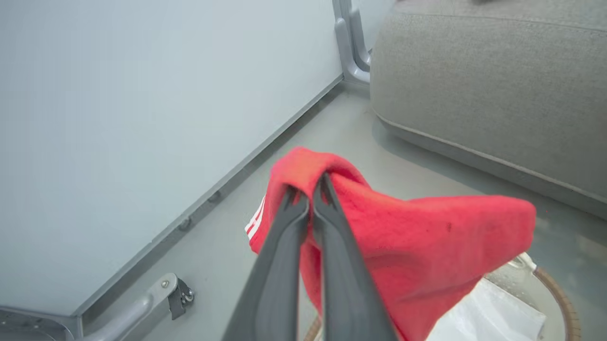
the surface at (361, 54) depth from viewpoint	30 in
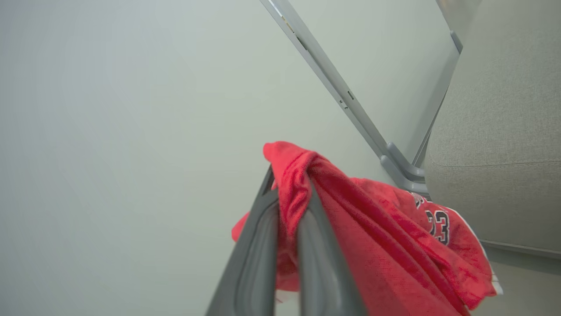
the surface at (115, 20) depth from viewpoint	16 in
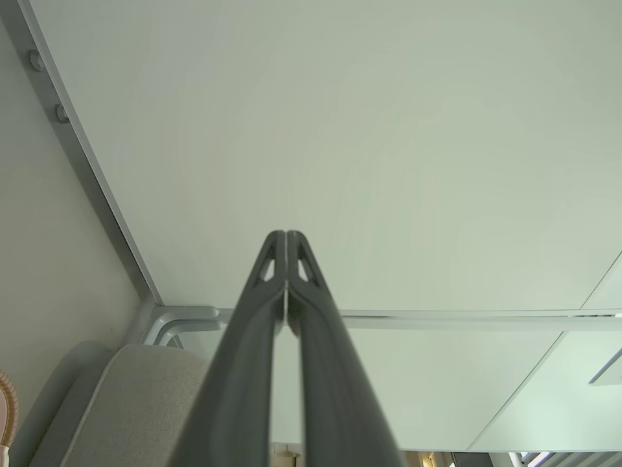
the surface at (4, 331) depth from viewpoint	18 in
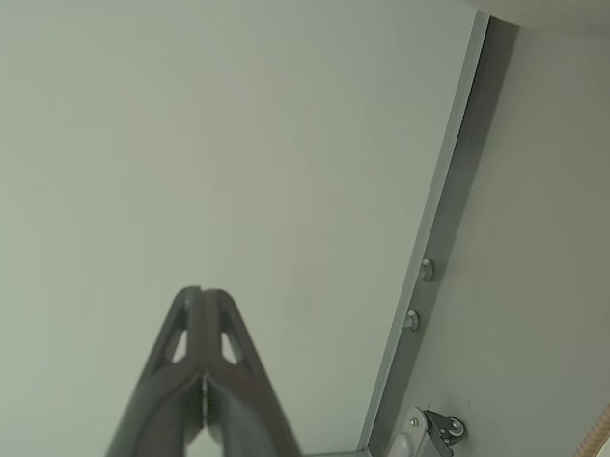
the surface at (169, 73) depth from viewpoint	23 in
